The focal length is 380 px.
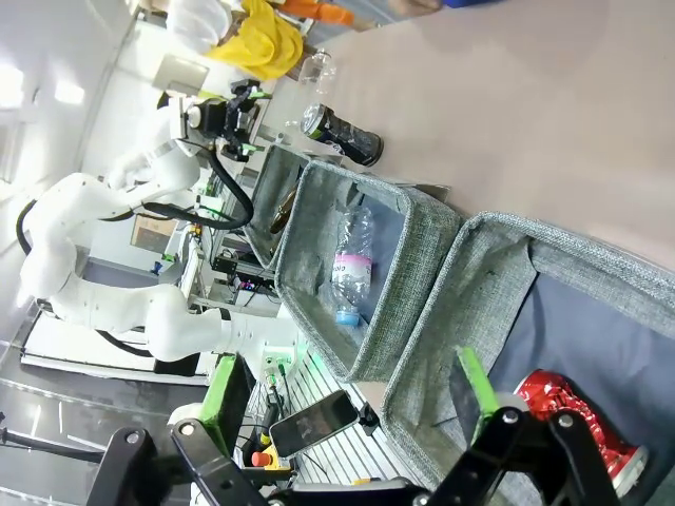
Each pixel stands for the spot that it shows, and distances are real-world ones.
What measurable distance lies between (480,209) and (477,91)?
0.553 ft

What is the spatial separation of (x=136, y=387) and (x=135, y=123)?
371.7cm

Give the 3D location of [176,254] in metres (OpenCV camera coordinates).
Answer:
(-1.265, -0.049, 2.815)

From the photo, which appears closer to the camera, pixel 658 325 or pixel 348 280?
pixel 658 325

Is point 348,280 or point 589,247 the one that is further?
point 348,280

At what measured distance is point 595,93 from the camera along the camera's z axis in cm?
29.1

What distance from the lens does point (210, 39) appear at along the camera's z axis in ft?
6.620

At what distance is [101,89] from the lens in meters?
4.128

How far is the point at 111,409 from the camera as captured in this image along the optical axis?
285.8 cm

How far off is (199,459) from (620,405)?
290 millimetres

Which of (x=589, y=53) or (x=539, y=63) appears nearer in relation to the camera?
(x=589, y=53)

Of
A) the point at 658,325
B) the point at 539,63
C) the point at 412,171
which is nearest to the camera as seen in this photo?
the point at 658,325

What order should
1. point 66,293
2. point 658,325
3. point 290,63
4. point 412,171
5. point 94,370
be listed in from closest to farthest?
point 658,325 → point 412,171 → point 66,293 → point 290,63 → point 94,370

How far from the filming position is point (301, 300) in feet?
2.000

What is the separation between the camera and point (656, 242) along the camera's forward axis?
0.227 m

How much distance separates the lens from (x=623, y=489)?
174 millimetres

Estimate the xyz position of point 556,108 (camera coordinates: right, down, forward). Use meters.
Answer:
(0.229, -0.160, 0.333)

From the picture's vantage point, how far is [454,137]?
18.37 inches

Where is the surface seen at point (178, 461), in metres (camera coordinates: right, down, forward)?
(-0.046, 0.057, 0.092)

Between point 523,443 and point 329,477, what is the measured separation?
776 millimetres

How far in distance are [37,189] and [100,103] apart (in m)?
1.861

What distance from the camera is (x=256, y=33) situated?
207.3cm

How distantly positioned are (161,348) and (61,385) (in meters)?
2.920
